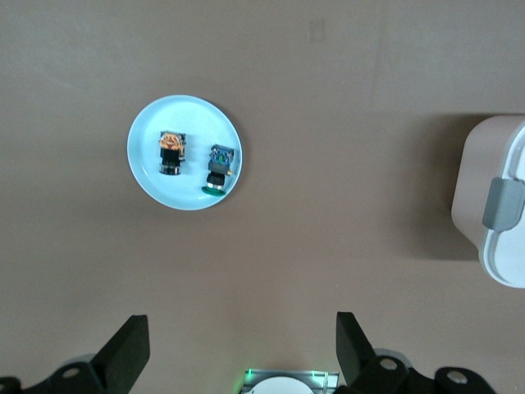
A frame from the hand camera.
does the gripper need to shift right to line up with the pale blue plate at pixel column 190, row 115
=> No
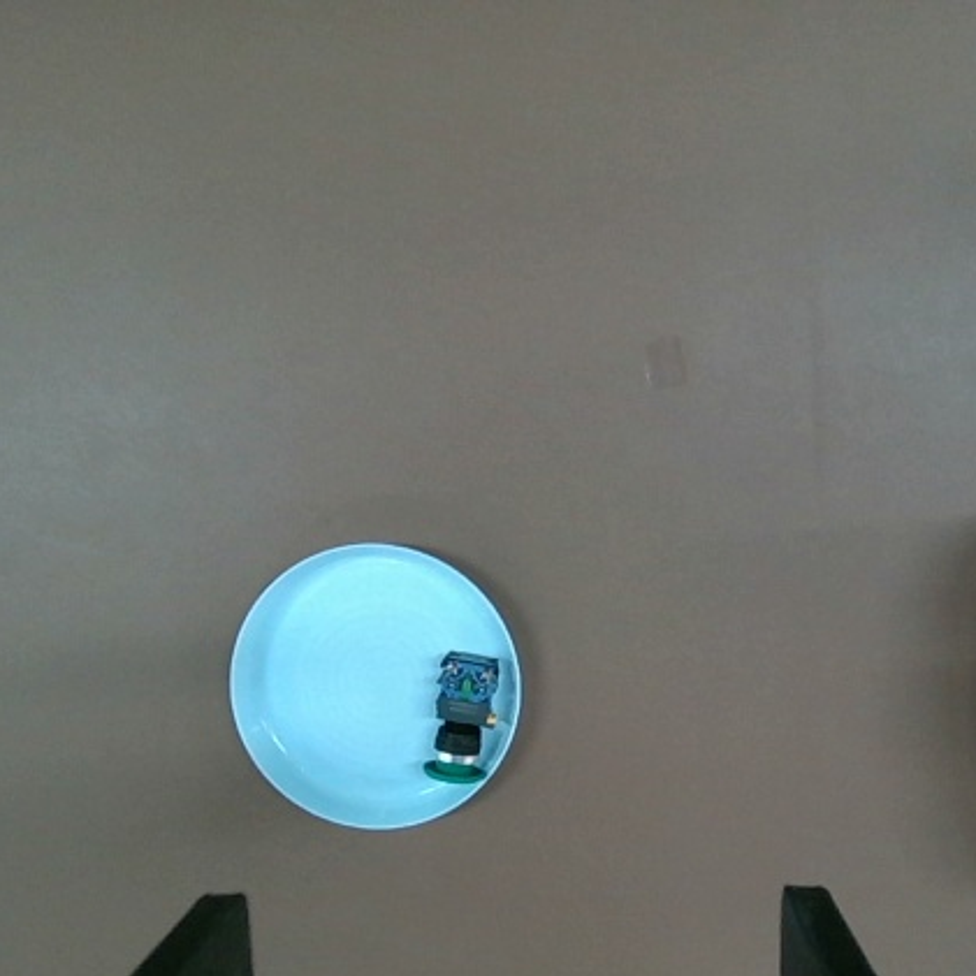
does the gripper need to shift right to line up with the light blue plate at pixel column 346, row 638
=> No
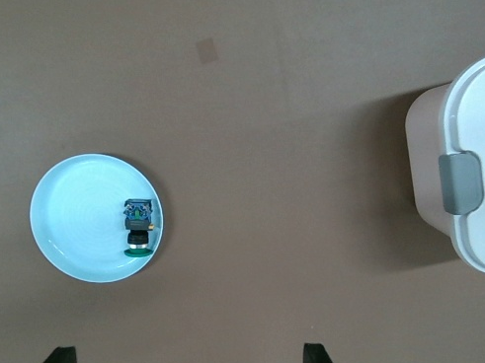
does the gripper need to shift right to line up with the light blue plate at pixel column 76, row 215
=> No
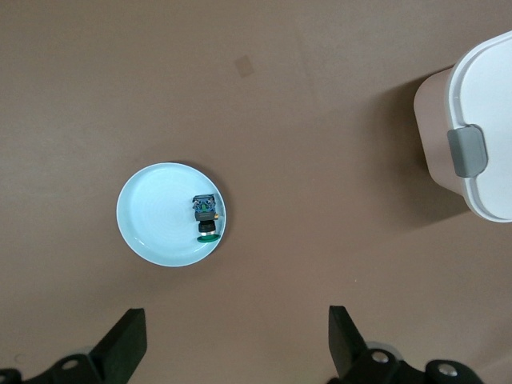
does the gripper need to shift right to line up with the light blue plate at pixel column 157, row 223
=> No
